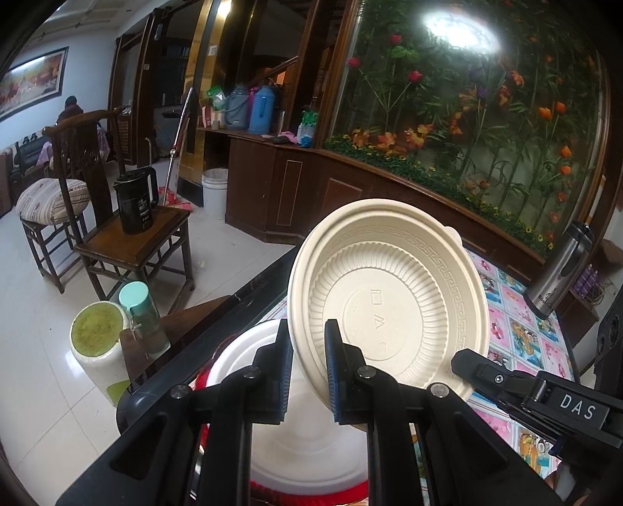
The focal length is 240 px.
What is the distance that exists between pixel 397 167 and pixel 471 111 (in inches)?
23.50

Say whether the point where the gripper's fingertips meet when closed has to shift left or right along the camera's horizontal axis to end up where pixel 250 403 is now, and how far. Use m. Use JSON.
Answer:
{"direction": "left", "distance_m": 0.019}

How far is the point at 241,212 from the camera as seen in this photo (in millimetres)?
1730

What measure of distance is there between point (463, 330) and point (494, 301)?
1.536ft

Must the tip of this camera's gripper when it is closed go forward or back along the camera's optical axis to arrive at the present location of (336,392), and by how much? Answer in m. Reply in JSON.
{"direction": "back", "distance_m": 0.057}

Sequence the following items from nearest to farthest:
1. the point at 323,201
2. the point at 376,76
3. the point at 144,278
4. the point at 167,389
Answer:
1. the point at 167,389
2. the point at 144,278
3. the point at 376,76
4. the point at 323,201

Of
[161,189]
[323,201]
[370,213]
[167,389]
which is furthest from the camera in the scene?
[161,189]

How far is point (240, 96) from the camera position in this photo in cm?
135.9

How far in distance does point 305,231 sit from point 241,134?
0.841 meters

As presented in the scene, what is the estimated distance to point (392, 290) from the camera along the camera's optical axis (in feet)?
0.576

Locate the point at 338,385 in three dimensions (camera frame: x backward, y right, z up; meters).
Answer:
(-0.074, 0.010, -0.042)

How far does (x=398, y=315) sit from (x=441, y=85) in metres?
1.429

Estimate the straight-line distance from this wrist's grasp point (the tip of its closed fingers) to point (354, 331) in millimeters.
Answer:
42

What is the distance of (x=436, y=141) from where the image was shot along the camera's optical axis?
109.7 cm

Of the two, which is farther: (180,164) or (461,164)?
(180,164)

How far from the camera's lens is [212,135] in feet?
5.504

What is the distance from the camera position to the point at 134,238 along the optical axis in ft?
2.488

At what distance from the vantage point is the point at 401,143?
118.8 centimetres

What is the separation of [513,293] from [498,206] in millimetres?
878

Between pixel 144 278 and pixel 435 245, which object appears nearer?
pixel 435 245

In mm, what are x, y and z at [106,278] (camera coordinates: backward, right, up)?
(-1047, -1202, -85)

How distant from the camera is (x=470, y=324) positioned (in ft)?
0.467

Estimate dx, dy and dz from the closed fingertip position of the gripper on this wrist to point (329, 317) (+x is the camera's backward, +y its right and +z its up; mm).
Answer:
(-22, 14, 0)

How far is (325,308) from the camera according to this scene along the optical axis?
0.154 meters

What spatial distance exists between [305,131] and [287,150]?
0.169m

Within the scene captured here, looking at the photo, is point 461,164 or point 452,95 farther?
point 461,164

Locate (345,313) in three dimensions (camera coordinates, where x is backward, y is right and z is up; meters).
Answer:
(-0.159, 0.025, -0.033)
